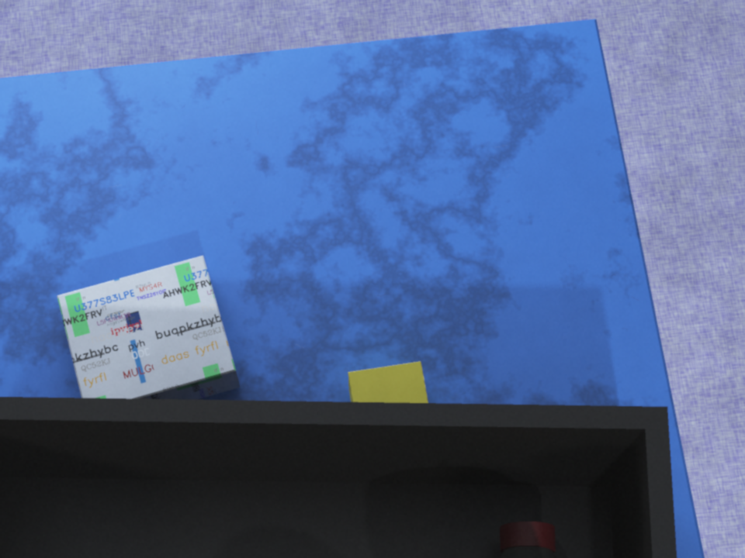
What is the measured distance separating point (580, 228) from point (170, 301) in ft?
0.84

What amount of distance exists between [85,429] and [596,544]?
0.29m

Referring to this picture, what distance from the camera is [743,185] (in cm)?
178.3

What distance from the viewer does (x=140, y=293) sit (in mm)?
868

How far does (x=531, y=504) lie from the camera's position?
0.85 m

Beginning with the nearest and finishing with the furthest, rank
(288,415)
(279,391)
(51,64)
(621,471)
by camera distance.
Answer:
1. (288,415)
2. (621,471)
3. (279,391)
4. (51,64)

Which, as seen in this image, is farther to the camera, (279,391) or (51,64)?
(51,64)

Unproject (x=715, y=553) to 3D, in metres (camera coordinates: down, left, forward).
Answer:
(0.298, -0.372, 1.617)

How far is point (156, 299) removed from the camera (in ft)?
2.84

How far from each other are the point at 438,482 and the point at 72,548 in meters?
0.21

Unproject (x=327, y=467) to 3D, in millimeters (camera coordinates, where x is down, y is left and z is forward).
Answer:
(104, 25, 826)

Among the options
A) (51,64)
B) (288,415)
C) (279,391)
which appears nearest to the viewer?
(288,415)

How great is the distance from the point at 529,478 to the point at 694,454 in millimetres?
864

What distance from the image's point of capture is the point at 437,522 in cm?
84.7

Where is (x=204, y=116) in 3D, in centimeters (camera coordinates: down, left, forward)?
(-10.3, 10.7, 94.8)

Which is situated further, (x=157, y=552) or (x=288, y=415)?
(x=157, y=552)

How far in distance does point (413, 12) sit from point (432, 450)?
1163 millimetres

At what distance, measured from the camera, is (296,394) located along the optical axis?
879mm

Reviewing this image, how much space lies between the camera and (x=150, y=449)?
79.7 centimetres

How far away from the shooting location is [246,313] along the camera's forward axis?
89.8 centimetres

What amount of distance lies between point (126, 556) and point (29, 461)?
0.08 meters

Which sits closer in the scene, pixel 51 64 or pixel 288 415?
pixel 288 415

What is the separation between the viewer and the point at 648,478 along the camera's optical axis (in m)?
0.74
